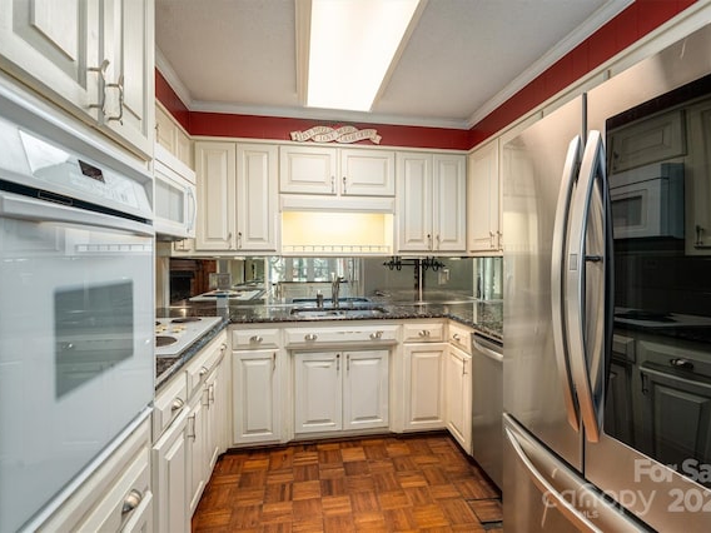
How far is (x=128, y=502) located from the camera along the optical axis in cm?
93

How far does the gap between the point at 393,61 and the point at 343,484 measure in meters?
2.53

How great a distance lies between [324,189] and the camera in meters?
2.94

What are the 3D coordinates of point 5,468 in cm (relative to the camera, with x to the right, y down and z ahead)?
(-50, 29, 53)

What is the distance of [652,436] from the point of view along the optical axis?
0.81 metres

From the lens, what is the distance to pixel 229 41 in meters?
2.07

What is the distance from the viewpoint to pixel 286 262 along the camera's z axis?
312 centimetres

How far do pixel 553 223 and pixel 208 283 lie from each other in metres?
2.77

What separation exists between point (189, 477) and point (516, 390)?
1435 mm

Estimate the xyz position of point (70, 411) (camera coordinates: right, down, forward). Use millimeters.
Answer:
(-520, 264, 676)

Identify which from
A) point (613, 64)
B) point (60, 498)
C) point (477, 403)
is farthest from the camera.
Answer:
point (477, 403)

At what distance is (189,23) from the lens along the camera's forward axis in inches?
75.1

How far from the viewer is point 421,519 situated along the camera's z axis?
1832mm

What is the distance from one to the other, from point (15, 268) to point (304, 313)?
2352 mm

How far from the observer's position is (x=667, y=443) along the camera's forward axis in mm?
777

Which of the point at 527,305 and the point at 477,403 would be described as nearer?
the point at 527,305

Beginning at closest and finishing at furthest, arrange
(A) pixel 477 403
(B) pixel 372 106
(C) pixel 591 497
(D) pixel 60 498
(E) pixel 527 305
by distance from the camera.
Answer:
(D) pixel 60 498, (C) pixel 591 497, (E) pixel 527 305, (A) pixel 477 403, (B) pixel 372 106

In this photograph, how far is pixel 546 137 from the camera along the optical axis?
3.73ft

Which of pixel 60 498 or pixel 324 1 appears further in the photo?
pixel 324 1

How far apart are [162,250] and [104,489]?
71.8 inches

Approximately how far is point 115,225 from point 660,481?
1320 millimetres

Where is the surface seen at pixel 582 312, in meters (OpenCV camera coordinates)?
(0.58, 0.12, 0.92)

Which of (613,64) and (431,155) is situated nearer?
(613,64)
